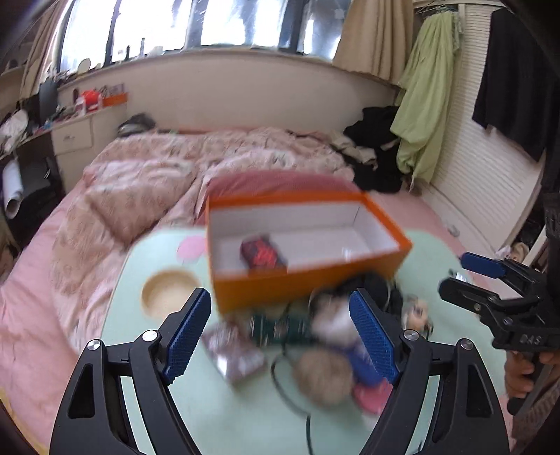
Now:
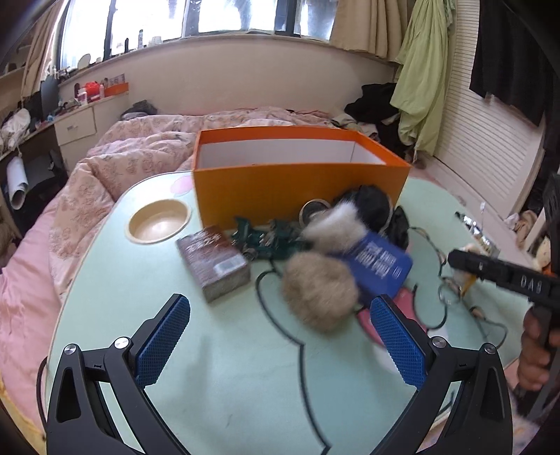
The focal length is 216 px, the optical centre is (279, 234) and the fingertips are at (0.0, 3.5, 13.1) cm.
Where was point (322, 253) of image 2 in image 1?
[327, 348]
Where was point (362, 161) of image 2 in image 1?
[364, 230]
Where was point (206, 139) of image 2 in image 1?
[216, 205]
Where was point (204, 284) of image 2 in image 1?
[230, 378]
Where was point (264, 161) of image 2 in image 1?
[272, 237]
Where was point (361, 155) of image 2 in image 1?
[364, 217]
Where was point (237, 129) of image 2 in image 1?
[247, 198]
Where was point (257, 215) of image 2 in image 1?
[269, 301]
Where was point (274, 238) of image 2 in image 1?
[287, 332]
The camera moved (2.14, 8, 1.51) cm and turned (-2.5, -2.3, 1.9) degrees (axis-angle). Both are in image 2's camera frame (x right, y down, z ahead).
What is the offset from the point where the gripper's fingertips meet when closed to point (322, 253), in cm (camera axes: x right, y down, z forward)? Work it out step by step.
Same point in image 1: (327, 348)
Lens distortion: too large to triangulate
Depth ≈ 16.1 cm
Right of the camera = (x - centre x) × depth / focal length = (322 - 279) × 16.1 / 216 = 3.2 cm
Down from the camera = (y - centre y) × depth / focal length = (253 - 234) × 16.1 / 216 = 1.4 cm
Offset = (right, down, depth) - fingertips = (3.2, 1.4, 16.1) - (0.0, 3.5, 13.1) = (3.2, -2.1, 3.0) cm
Would closing now pinch that exact spot? no
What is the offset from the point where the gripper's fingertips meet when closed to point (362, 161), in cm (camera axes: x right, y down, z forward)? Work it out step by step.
Same point in image 1: (364, 230)
Lens distortion: too large to triangulate
Depth ≈ 30.3 cm
Right of the camera ≈ 12.9 cm
Down from the camera ≈ -11.4 cm
Offset = (right, down, depth) - fingertips = (12.9, -11.4, 30.3) - (0.0, 3.5, 13.1) = (12.9, -14.9, 17.2) cm
Would closing now pinch that exact spot? no
